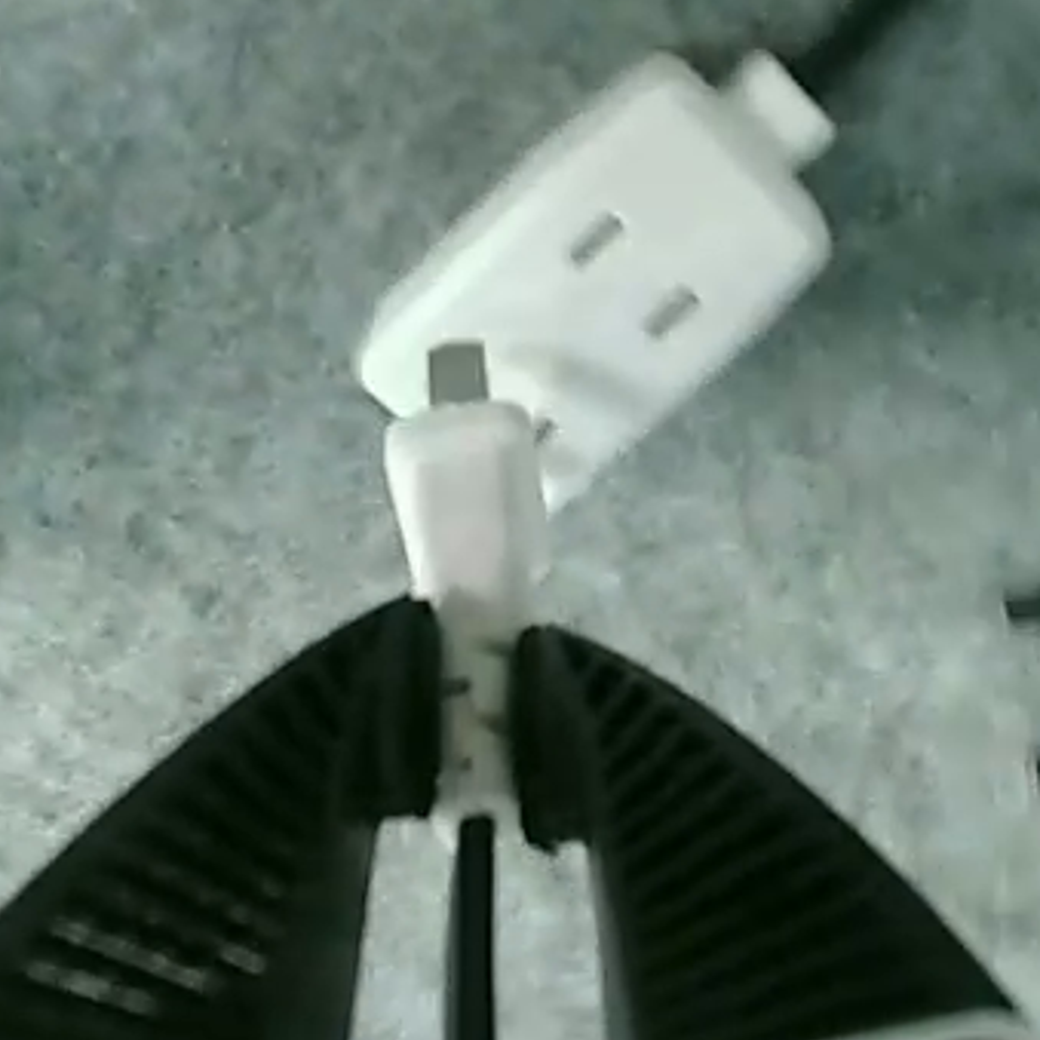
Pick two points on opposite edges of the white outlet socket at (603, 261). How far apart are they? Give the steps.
Physical span ≈ 3.3 cm
Opposite edges: (517, 166), (709, 376)
Span in the image = √((709 - 517)² + (376 - 166)²) = 285 px
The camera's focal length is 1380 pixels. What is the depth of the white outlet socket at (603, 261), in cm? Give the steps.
Distance from the camera = focal length × physical span / span in the image = 1380 × 3.3 / 285 = 16.0 cm
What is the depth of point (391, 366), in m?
0.16
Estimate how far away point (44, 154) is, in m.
0.17
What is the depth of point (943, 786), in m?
0.21
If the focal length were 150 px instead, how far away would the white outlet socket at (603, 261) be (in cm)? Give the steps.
Distance from the camera = focal length × physical span / span in the image = 150 × 3.3 / 285 = 1.7 cm
